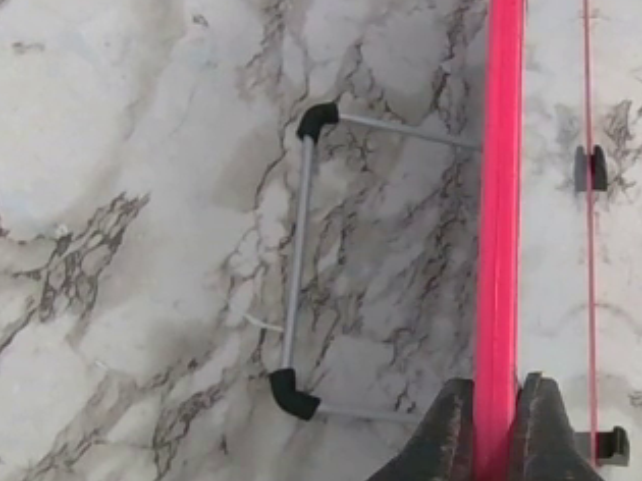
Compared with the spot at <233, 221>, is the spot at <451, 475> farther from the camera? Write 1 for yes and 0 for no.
0
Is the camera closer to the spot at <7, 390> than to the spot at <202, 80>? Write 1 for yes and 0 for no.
1
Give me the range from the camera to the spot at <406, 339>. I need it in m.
0.421
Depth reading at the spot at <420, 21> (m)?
0.514
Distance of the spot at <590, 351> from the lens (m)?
0.448
